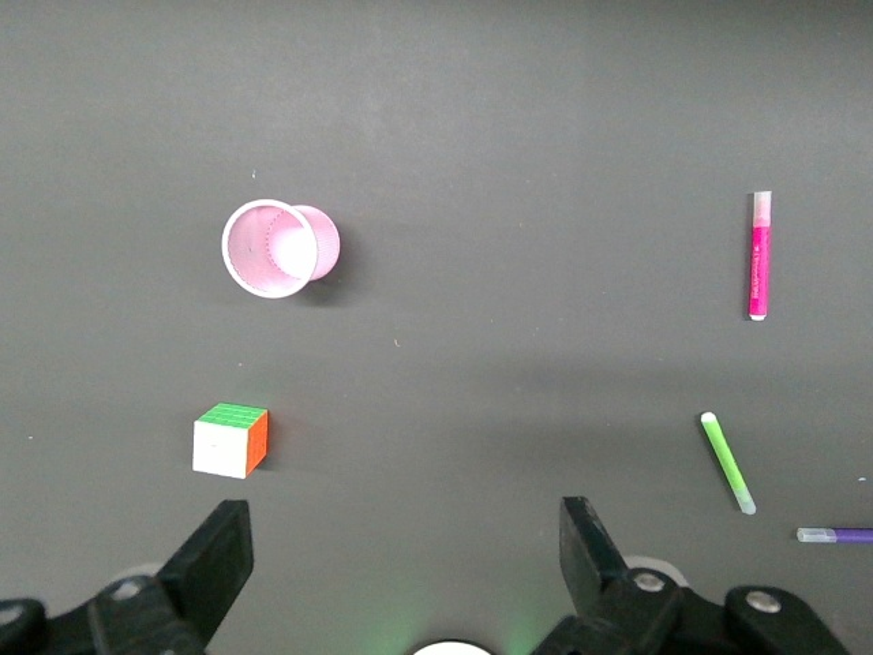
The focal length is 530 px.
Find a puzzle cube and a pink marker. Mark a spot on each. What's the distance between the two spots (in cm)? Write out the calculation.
Puzzle cube: at (232, 430), depth ~ 57.1 cm
Pink marker: at (759, 279), depth ~ 54.5 cm
Difference across the image ~ 58.0 cm
Depth difference = 57.1 - 54.5 = 2.6 cm
Straight-line distance = sqrt(difference across the image**2 + depth difference**2) = sqrt(58.0**2 + 2.6**2) = 58.1 cm
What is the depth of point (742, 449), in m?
0.594
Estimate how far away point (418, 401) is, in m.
0.611
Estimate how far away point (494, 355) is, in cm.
59.2
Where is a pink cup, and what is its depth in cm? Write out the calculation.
Pixel: (280, 246)
Edge pixels: (223, 240), (336, 260)
Apparent span = sqrt((336 - 223)**2 + (260 - 240)**2) = 115 px
Physical span ~ 11.6 cm
Distance = focal length * physical span / apparent span = 530 * 11.6 / 115 = 53.5 cm
